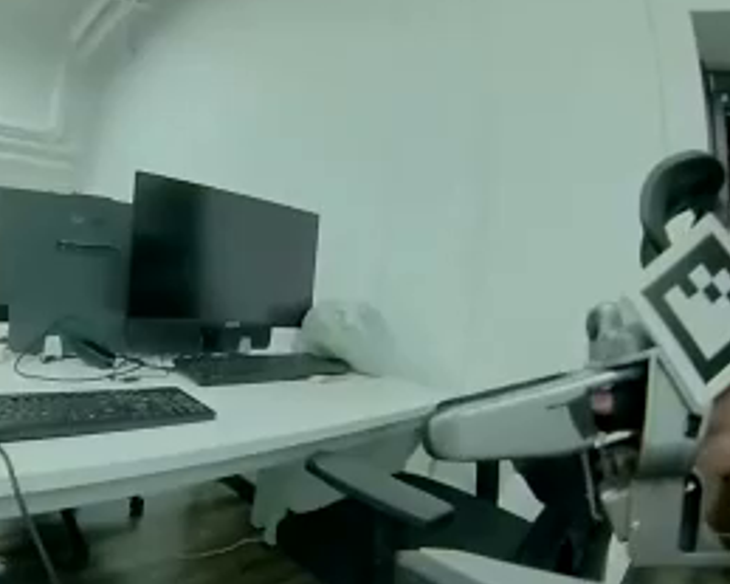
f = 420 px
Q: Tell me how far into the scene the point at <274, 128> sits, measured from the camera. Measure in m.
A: 1.95
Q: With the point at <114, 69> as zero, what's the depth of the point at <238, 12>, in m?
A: -0.96
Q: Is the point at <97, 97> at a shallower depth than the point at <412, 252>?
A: No
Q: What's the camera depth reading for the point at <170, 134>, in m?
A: 2.48
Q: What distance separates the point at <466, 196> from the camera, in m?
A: 1.41
